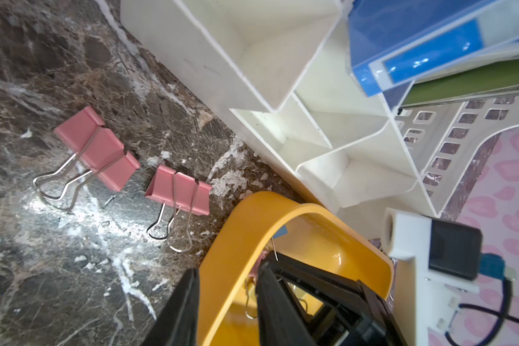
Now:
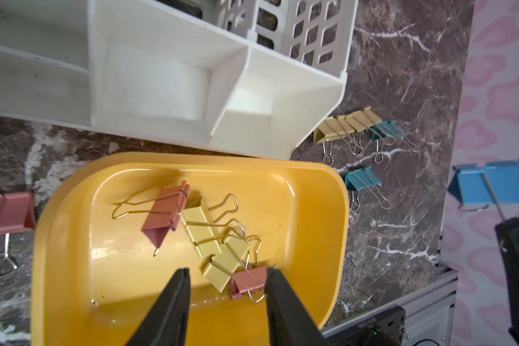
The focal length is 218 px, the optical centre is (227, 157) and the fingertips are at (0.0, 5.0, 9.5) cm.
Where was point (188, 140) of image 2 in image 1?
[327, 203]
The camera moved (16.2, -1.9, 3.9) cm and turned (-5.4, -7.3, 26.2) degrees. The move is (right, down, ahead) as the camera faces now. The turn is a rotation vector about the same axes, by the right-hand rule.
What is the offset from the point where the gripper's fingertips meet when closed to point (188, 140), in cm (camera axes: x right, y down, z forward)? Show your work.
Match in image 1: (327, 203)
Lens distortion: small
Without the rotation = (327, 203) rotated by (5.4, 7.3, -26.2) degrees = (368, 127)
Disparity in x = 368 - 188 = 180 px
Pixels from centre = 368 - 227 = 141 px
Depth = (focal length · move right - pixels from centre · move ahead) / disparity = (218 · 16.2 - 141 · 3.9) / 180 = (3531.6 - 549.9) / 180 = 2981.7 / 180 = 16.6 cm
Right of the camera = (x - centre x) · depth / focal length = (188 - 227) · 16.6 / 218 = -3.0 cm
Down from the camera = (y - centre y) · depth / focal length = (140 - 157) · 16.6 / 218 = -1.3 cm
Offset = (right, down, depth) - fingertips = (-3.0, -1.3, 16.6) - (0.0, 5.0, 9.5) = (-3.0, -6.3, 7.1) cm
Would closing now pinch that exact spot? no
